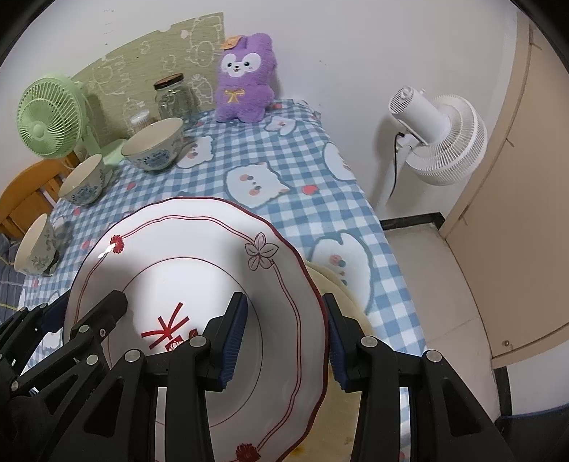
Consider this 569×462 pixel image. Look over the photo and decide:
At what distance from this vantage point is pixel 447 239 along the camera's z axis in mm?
1049

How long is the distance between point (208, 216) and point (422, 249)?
123.6 centimetres

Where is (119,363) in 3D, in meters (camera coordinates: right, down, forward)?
(-0.059, 0.047, 0.053)

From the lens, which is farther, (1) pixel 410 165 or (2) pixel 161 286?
(1) pixel 410 165

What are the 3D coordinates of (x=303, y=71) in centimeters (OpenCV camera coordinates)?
(5.1, -41.6, 46.8)

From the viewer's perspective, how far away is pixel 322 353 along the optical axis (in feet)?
0.277

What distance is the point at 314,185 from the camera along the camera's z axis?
0.305 meters

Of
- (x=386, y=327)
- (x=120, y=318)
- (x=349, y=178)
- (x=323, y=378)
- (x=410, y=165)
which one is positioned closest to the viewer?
(x=323, y=378)

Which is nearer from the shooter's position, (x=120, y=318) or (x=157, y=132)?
(x=120, y=318)

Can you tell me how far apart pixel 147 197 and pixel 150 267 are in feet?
0.787

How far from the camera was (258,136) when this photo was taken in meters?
0.389

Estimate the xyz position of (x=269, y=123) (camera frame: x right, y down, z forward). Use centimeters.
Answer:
(-3.0, -22.4, 42.5)

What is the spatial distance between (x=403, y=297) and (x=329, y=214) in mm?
131

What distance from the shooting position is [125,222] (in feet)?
0.418

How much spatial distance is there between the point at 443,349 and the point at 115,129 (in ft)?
4.956

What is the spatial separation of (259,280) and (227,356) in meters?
0.050

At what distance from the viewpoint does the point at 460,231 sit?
936mm

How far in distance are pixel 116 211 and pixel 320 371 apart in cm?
38.9

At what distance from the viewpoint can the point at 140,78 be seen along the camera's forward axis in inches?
14.86

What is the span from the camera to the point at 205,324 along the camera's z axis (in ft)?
0.400

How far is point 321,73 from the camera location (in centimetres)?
47.7

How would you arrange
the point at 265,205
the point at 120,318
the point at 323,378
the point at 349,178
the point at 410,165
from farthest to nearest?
the point at 410,165
the point at 349,178
the point at 265,205
the point at 120,318
the point at 323,378
